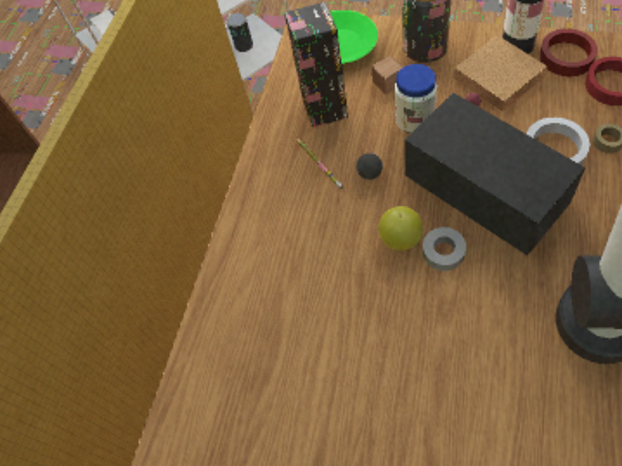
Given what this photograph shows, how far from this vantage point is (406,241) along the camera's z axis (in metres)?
0.861

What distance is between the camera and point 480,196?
0.848 metres

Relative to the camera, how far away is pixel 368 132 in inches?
40.40

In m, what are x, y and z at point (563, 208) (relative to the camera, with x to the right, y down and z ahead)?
(0.384, -0.037, 0.882)

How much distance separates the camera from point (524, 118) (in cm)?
99.7

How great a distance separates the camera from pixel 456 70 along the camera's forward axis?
104.2 centimetres

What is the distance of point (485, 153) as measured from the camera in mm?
860

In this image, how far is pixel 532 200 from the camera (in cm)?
81.0

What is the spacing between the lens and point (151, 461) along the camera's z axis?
2.626 feet

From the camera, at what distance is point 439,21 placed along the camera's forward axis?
3.311 ft
